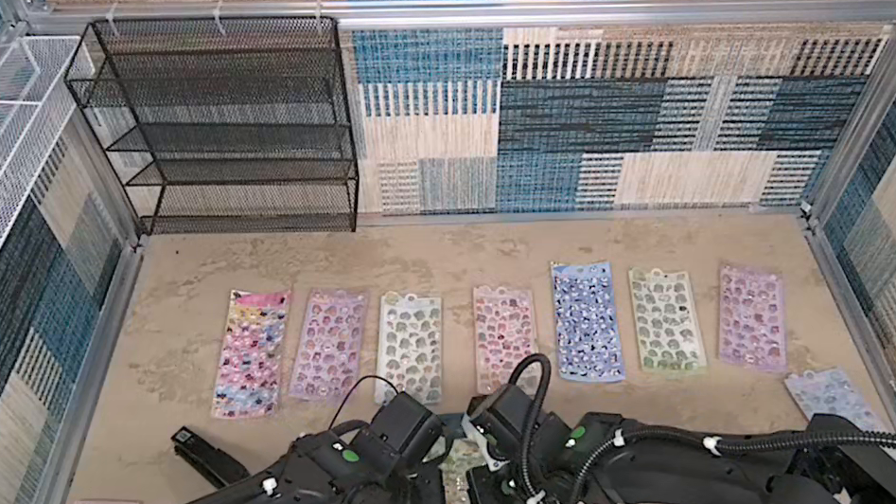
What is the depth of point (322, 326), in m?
1.09
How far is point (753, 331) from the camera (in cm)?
107.6
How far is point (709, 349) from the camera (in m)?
1.05
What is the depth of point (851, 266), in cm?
119.5
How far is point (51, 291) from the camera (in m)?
1.03
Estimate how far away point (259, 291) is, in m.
1.14
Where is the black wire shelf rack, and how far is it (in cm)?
(209, 124), 111.8 cm
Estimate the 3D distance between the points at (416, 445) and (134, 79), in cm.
70.7
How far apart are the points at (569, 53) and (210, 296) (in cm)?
66.2
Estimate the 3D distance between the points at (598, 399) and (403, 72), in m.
0.55
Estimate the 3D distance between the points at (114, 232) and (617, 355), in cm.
86.1
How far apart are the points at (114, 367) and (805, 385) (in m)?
1.00
